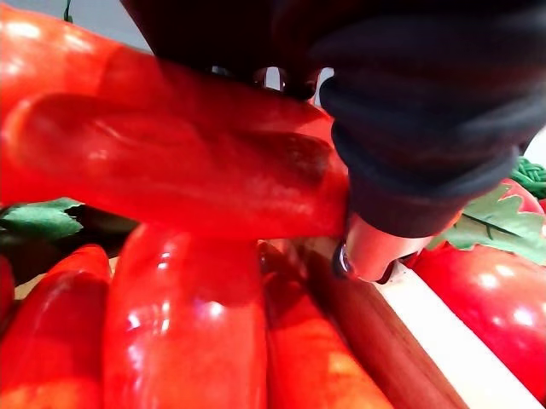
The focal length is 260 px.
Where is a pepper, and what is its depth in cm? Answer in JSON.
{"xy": [184, 330], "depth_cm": 7.9}
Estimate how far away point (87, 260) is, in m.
0.119
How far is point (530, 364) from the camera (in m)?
0.096
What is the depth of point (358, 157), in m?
0.072
